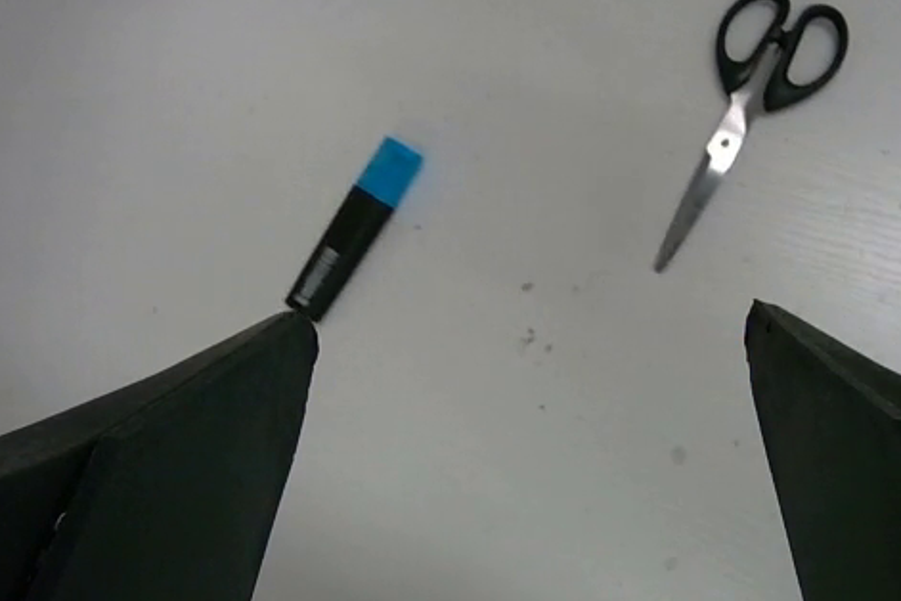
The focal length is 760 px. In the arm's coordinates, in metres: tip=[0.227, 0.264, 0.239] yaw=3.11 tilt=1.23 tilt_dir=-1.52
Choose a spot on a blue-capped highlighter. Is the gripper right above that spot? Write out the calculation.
Blue-capped highlighter: pixel (356, 222)
Spot straight below the gripper: (656, 425)
Gap right in the image ~ -0.148 m
Gap up in the image ~ 0.106 m
Image right, in the arm's axes = (cos(yaw), sin(yaw)) = (cos(3.11), sin(3.11)) = (-1.000, 0.032)
Image up, in the arm's axes = (-sin(yaw), cos(yaw)) = (-0.032, -1.000)
Move = gap right * image right + gap up * image up = -0.148 * (-1.000, 0.032) + 0.106 * (-0.032, -1.000) = (0.145, -0.111) m
New position = tip + move = (0.227, 0.264) + (0.145, -0.111) = (0.372, 0.153) m
Length of the move = sqrt(0.145**2 + (-0.111)**2) = 0.183 m
Lined up (within 0.02 m)? 0.183 >= 0.02, so no
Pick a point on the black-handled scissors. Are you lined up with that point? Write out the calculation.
Black-handled scissors: pixel (752, 108)
Spot straight below the gripper: (656, 425)
Gap right in the image ~ 0.057 m
Gap up in the image ~ 0.151 m
Image right, in the arm's axes = (cos(yaw), sin(yaw)) = (cos(3.11), sin(3.11)) = (-1.000, 0.032)
Image up, in the arm's axes = (-sin(yaw), cos(yaw)) = (-0.032, -1.000)
Move = gap right * image right + gap up * image up = 0.057 * (-1.000, 0.032) + 0.151 * (-0.032, -1.000) = (-0.062, -0.149) m
New position = tip + move = (0.227, 0.264) + (-0.062, -0.149) = (0.165, 0.115) m
Length of the move = sqrt((-0.062)**2 + (-0.149)**2) = 0.161 m
Lined up (within 0.02 m)? 0.161 >= 0.02, so no
